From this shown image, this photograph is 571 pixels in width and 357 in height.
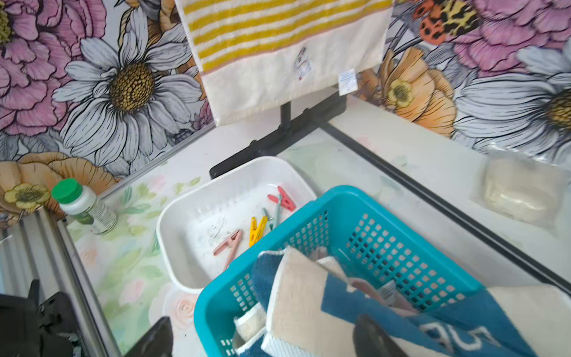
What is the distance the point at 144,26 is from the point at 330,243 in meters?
0.506

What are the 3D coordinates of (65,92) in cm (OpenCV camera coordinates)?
(-39.4, -14.3, 38.5)

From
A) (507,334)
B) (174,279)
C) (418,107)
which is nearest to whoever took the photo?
(507,334)

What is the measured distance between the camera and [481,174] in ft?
1.609

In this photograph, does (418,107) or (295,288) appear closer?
(295,288)

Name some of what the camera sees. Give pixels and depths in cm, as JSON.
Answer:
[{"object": "basket", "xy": [332, 195], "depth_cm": 33.0}]

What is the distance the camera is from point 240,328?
9.78 inches

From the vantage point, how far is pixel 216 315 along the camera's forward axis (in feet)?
0.824

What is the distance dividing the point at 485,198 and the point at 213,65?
49.8cm

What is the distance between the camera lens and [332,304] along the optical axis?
0.751ft

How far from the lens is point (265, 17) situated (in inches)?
13.11

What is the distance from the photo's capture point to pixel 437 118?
22.35 inches

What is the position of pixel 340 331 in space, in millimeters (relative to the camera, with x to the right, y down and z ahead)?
(50, 134, 217)

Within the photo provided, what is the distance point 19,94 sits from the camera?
34.3 cm

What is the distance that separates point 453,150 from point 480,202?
124mm

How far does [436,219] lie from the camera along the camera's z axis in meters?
0.430

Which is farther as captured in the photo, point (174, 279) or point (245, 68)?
point (245, 68)

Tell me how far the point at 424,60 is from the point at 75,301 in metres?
0.765
